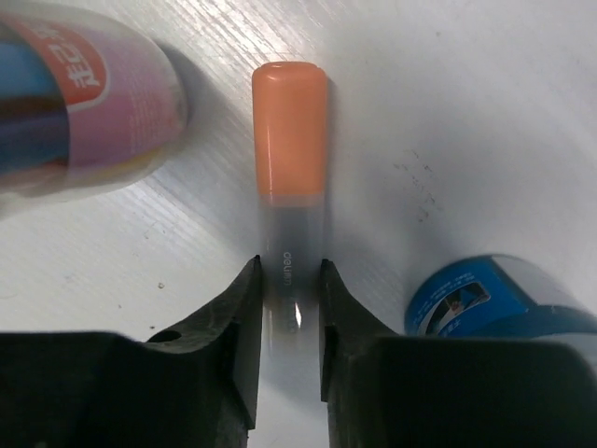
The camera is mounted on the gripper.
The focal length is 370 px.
[INFO] width of the orange marker: 2.2 cm
[INFO] distance from camera to the orange marker: 11.1 cm
